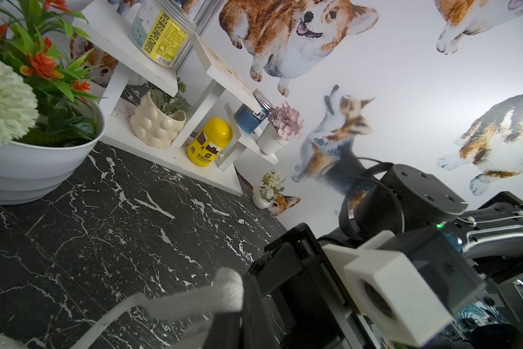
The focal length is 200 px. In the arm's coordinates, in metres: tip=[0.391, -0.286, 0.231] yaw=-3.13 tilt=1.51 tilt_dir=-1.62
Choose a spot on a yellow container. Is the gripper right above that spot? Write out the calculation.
Yellow container: pixel (214, 137)
Spot straight below the gripper: below the picture
Error right in the picture ≈ 0.011 m
Error up in the picture ≈ 0.400 m
Picture right, in the arm's axes = (cos(yaw), sin(yaw)) = (cos(-3.13), sin(-3.13)) = (-1.000, -0.012)
Picture up, in the arm's axes = (-sin(yaw), cos(yaw)) = (0.012, -1.000)
Move = error right · picture right + error up · picture up = 0.011 · (-1.000, -0.012) + 0.400 · (0.012, -1.000) = (-0.006, -0.400) m
Goal = tip + move = (0.391, -0.286) + (-0.006, -0.400) = (0.385, -0.686) m
Distance to move = √((-0.006)² + (-0.400)²) = 0.400 m
Lined up (within 0.02 m)? 0.400 ≥ 0.02, so no
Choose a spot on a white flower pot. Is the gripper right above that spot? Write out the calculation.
White flower pot: pixel (157, 128)
Spot straight below the gripper: below the picture
Error right in the picture ≈ -0.097 m
Error up in the picture ≈ 0.345 m
Picture right, in the arm's axes = (cos(yaw), sin(yaw)) = (cos(-3.13), sin(-3.13)) = (-1.000, -0.012)
Picture up, in the arm's axes = (-sin(yaw), cos(yaw)) = (0.012, -1.000)
Move = error right · picture right + error up · picture up = -0.097 · (-1.000, -0.012) + 0.345 · (0.012, -1.000) = (0.101, -0.344) m
Goal = tip + move = (0.391, -0.286) + (0.101, -0.344) = (0.492, -0.630) m
Distance to move = √(0.101² + (-0.344)²) = 0.359 m
Lined up (within 0.02 m)? 0.359 ≥ 0.02, so no
